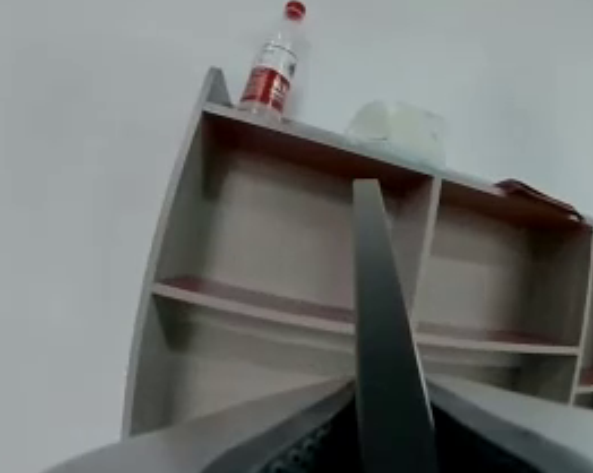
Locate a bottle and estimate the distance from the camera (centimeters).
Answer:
(272, 62), 45.4 centimeters

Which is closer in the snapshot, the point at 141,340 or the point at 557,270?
the point at 141,340

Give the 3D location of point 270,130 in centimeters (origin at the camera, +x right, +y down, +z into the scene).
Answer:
(-3.4, -12.8, 40.6)

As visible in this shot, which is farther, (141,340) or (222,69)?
(222,69)

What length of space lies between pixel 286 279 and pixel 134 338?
0.229 m

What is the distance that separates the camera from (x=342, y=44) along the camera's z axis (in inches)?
21.35

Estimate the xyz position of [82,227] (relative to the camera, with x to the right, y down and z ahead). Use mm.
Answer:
(-330, -10, 508)

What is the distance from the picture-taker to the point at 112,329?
1.652 ft

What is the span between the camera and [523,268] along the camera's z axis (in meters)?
0.554

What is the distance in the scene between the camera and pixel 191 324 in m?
0.515

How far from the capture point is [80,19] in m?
0.519

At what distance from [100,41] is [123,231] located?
32.8 centimetres

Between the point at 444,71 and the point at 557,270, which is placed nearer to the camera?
the point at 557,270

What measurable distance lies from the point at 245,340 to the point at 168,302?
0.131 meters

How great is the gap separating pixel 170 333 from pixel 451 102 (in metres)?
0.609

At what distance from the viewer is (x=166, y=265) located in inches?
16.58

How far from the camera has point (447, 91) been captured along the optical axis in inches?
21.86

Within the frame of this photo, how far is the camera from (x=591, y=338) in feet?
1.808
